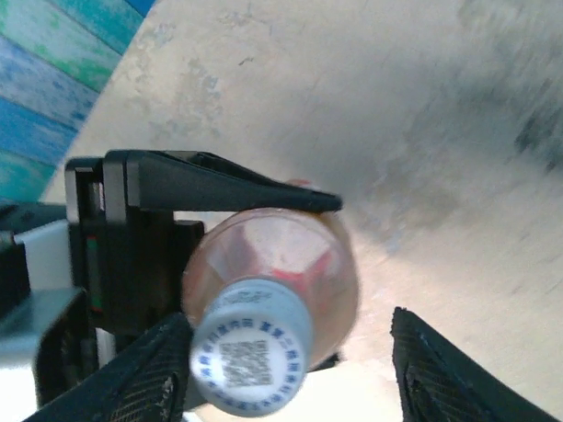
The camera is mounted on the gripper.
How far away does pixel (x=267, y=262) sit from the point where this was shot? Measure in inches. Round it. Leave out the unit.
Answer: 5
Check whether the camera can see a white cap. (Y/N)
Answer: Y.
